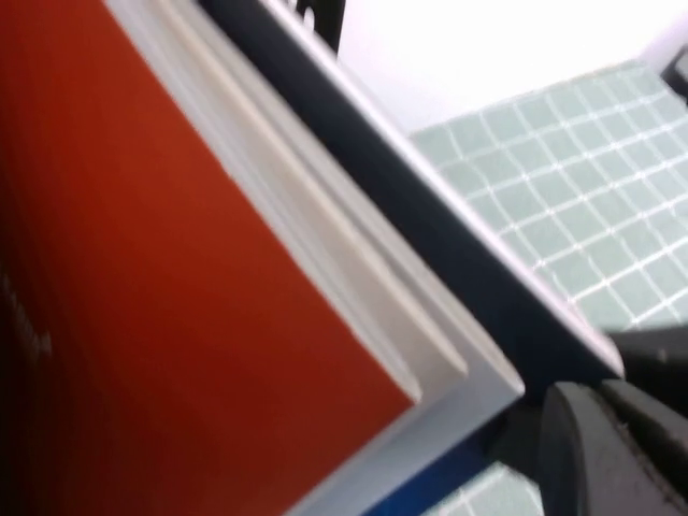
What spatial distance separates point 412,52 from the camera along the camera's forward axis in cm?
51.7

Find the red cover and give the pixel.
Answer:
(162, 280)

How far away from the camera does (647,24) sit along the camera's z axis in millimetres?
759

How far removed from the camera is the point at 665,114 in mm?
829

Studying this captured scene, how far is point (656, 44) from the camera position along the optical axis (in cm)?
83.4

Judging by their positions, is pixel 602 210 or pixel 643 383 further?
pixel 602 210

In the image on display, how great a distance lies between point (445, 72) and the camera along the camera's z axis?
1.893 ft

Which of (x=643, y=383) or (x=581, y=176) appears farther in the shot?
(x=581, y=176)

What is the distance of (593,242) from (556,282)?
0.080 meters

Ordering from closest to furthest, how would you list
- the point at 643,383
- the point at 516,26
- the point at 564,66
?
the point at 643,383
the point at 516,26
the point at 564,66

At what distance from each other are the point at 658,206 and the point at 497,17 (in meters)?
0.302

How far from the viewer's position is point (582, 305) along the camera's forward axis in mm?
589

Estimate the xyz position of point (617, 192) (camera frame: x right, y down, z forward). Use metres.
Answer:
(0.289, -0.077, 0.700)

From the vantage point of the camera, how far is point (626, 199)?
699 mm

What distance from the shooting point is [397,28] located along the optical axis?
1.569ft

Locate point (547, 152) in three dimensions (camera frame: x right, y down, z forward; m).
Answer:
(0.216, -0.121, 0.700)

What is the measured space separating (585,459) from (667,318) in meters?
0.594

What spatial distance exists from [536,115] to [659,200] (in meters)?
0.161
